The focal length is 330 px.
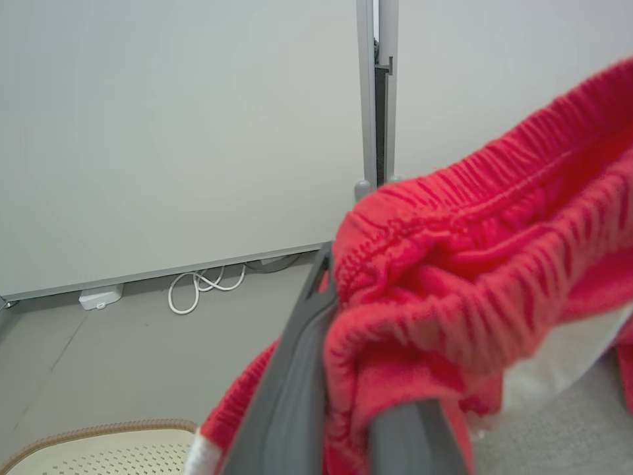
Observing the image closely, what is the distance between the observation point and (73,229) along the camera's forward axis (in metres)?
0.767

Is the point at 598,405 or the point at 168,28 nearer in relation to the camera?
the point at 598,405

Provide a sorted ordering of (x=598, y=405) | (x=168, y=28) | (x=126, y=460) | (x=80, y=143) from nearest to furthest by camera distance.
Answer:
(x=598, y=405) < (x=126, y=460) < (x=168, y=28) < (x=80, y=143)

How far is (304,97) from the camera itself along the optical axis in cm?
64.7

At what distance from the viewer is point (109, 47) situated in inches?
22.58

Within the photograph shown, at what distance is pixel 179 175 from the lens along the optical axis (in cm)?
71.9

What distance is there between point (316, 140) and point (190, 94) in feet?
0.835

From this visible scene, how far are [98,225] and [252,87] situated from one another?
0.473 meters

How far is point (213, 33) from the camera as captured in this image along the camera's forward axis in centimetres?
57.5

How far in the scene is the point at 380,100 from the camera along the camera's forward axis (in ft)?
2.203

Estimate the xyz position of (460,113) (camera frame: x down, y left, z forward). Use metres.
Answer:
(-0.277, -0.320, 0.686)

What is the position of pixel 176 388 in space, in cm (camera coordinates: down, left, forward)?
(30.0, 27.7, 66.1)

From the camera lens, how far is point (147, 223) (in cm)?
77.7

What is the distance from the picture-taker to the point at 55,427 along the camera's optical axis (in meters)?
0.624

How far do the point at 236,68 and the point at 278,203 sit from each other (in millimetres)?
294

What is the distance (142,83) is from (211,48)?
5.68 inches

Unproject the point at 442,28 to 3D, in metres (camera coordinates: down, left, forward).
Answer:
(-0.404, -0.241, 0.586)

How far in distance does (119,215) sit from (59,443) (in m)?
0.463

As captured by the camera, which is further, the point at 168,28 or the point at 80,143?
the point at 80,143

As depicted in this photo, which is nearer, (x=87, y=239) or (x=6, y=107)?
(x=6, y=107)

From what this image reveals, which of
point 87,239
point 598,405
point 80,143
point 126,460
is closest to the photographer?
point 598,405

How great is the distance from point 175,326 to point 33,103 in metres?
0.525

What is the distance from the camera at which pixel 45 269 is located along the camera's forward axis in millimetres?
821
